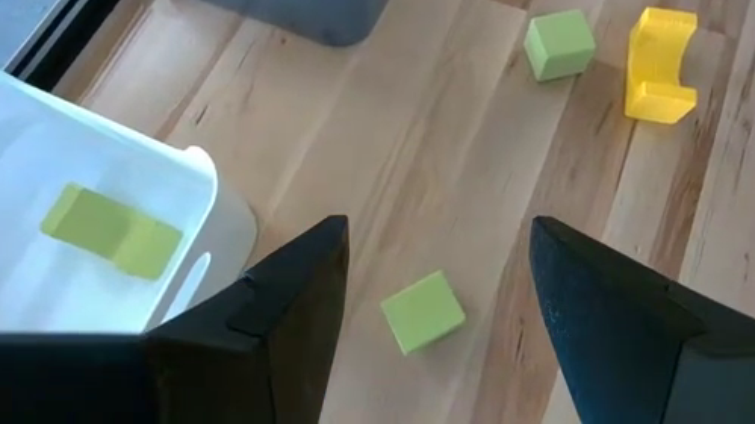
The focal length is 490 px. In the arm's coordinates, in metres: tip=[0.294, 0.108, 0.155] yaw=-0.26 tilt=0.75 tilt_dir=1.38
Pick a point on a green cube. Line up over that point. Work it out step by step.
Green cube: pixel (422, 312)
Where the gripper would land: (445, 308)
Offset right in the picture: about -0.012 m
Offset up in the picture: about -0.002 m
Picture right, in the arm's axes = (cos(yaw), sin(yaw)) = (cos(-0.26), sin(-0.26)) = (0.966, -0.257)
Picture up, in the arm's axes = (-sin(yaw), cos(yaw)) = (0.257, 0.966)
Move = offset right * picture right + offset up * picture up = -0.012 * (0.966, -0.257) + (-0.002) * (0.257, 0.966) = (-0.012, 0.001) m
Target = tip + move = (0.294, 0.108) + (-0.012, 0.001) = (0.282, 0.109) m
Length of the move = sqrt((-0.012)^2 + 0.001^2) = 0.012 m
Already lined up (within 0.02 m)? 0.012 < 0.02, so yes
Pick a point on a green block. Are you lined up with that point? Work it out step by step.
Green block: pixel (109, 227)
Where the gripper would land: (445, 308)
Offset right in the picture: about -0.185 m
Offset up in the picture: about 0.044 m
Picture right, in the arm's axes = (cos(yaw), sin(yaw)) = (cos(-0.26), sin(-0.26)) = (0.966, -0.257)
Picture up, in the arm's axes = (-sin(yaw), cos(yaw)) = (0.257, 0.966)
Move = offset right * picture right + offset up * picture up = -0.185 * (0.966, -0.257) + 0.044 * (0.257, 0.966) = (-0.167, 0.090) m
Target = tip + move = (0.294, 0.108) + (-0.167, 0.090) = (0.127, 0.198) m
Length of the move = sqrt((-0.167)^2 + 0.090^2) = 0.190 m
Lined up (within 0.02 m)? 0.190 >= 0.02, so no
